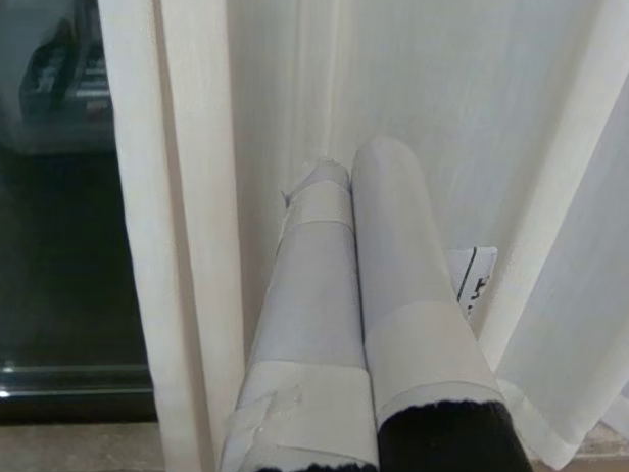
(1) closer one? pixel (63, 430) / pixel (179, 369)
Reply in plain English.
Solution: Should be pixel (179, 369).
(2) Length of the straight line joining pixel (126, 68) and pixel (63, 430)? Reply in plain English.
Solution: It's about 80.0 cm.
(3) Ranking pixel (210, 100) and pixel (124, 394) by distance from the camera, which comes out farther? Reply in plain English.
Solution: Pixel (124, 394), it's more distant.
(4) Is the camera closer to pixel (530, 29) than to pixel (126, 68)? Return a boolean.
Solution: False
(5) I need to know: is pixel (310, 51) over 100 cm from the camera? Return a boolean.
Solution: False
